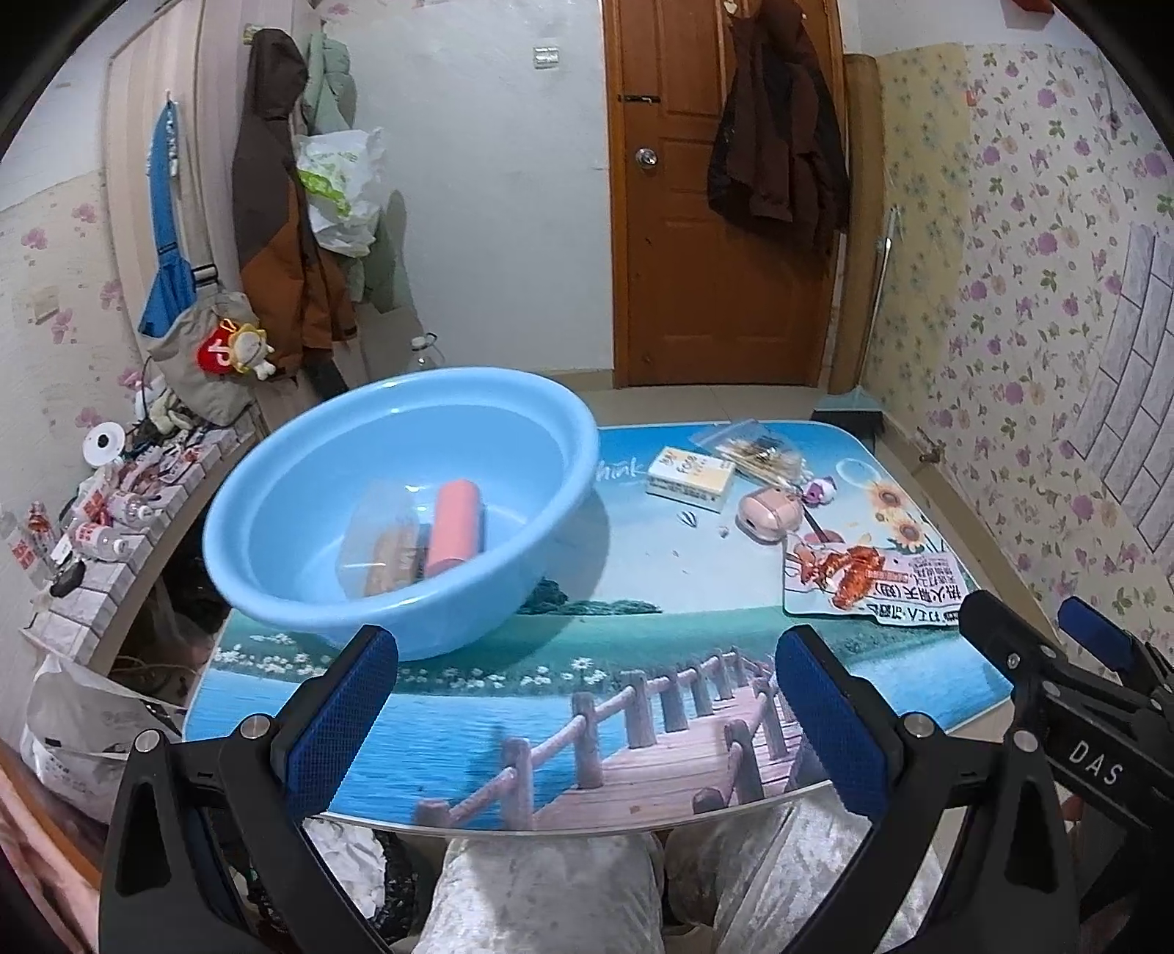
If a robot asked for the rightmost of the red lobster and the pink cylinder at pixel column 456, row 525 picked the red lobster, did it make a mistake? no
Would the red lobster mostly fit inside a crop of the image's right half? yes
